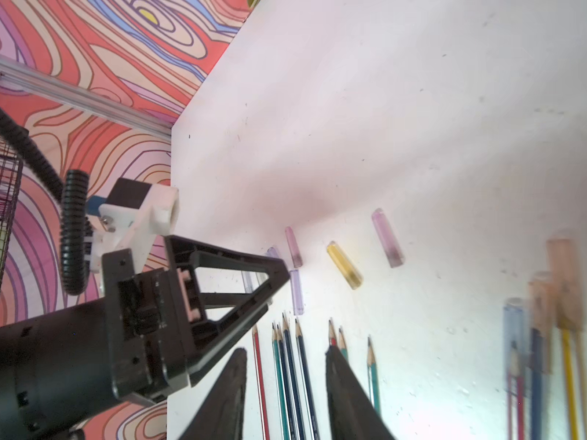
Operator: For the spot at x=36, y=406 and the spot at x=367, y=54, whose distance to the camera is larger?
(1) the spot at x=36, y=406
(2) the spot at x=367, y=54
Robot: (2)
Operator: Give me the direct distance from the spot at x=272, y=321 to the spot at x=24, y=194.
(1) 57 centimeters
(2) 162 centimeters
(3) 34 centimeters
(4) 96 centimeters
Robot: (1)
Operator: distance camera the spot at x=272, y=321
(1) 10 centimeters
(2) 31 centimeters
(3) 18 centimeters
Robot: (2)
